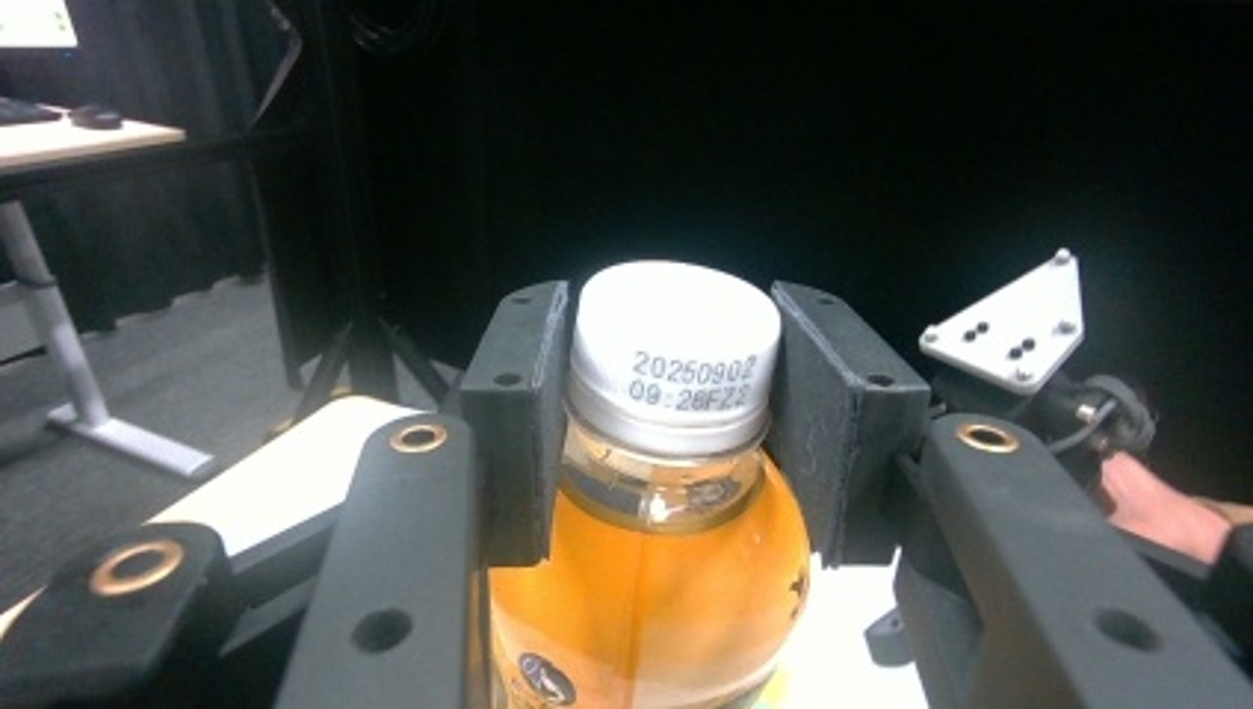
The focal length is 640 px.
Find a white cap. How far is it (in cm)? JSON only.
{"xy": [675, 326], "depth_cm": 9.3}
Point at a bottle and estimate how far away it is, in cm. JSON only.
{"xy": [645, 621], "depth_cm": 9.6}
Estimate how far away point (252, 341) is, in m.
2.047
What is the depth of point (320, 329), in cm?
147.3
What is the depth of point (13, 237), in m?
1.310
